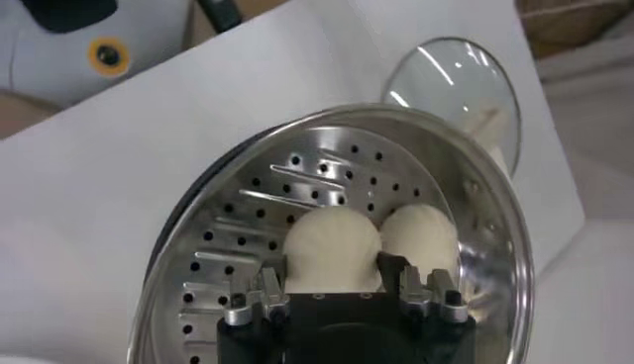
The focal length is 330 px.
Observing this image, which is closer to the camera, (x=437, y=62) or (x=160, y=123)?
(x=160, y=123)

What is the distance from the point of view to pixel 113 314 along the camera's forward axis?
345mm

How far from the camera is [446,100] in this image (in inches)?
19.95

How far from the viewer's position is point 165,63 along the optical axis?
357mm

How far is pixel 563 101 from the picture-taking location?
3.830ft

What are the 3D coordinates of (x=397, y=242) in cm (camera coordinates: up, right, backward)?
(-4.6, 6.5, -27.2)

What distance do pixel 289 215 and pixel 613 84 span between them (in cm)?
128.2

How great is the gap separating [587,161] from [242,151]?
95.6cm

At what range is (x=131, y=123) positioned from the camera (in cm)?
34.6

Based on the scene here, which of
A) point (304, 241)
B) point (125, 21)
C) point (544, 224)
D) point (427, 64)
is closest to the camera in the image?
point (304, 241)

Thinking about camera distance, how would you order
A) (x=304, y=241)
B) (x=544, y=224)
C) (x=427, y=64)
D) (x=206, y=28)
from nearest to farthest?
(x=304, y=241) → (x=427, y=64) → (x=544, y=224) → (x=206, y=28)

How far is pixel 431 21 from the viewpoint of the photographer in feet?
1.61

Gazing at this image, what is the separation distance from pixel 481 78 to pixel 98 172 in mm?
560

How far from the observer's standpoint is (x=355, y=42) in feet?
1.46

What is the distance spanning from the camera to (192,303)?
0.23 m

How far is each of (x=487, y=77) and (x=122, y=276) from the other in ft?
1.96

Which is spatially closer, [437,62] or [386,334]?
[386,334]

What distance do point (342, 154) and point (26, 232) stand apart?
12.44 inches

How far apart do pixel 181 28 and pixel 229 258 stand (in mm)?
772

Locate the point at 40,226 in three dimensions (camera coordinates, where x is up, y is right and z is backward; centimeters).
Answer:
(-3.8, -27.6, -31.9)

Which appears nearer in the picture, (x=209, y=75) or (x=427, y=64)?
(x=209, y=75)

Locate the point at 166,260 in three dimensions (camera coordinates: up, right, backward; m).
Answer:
(-0.041, -0.087, -0.185)

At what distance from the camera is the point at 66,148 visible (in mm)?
325
